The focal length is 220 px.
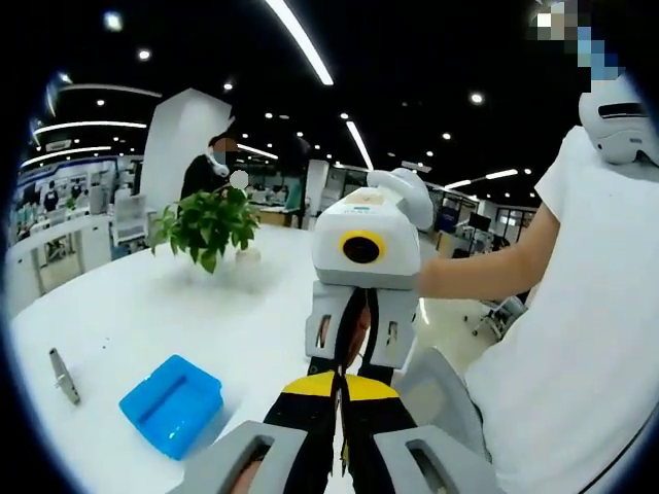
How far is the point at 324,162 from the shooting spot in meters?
4.742

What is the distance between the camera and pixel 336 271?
0.149 meters

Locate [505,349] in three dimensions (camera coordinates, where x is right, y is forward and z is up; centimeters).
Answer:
(21.2, 20.9, -10.6)

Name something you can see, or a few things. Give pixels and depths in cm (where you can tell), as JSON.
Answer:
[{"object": "potted plant", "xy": [205, 227], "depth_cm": 51.7}, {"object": "blue container", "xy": [172, 402]}, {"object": "white table", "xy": [154, 309]}]

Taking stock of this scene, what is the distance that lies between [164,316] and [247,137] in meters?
5.184

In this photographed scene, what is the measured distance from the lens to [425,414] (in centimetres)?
26.4

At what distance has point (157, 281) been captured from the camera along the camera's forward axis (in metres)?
0.559

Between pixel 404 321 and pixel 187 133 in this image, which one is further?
pixel 187 133

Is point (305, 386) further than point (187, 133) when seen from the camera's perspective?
No

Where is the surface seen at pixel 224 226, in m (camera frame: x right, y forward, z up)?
(-0.347, 0.572, 0.122)

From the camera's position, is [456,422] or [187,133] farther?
[187,133]

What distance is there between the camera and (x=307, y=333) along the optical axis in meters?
0.151

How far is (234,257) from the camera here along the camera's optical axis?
902 millimetres

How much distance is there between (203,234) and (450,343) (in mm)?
2142

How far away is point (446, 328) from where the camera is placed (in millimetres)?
2107

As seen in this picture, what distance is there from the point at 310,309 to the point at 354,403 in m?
0.583

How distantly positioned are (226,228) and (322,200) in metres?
4.623

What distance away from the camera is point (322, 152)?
4.846 metres
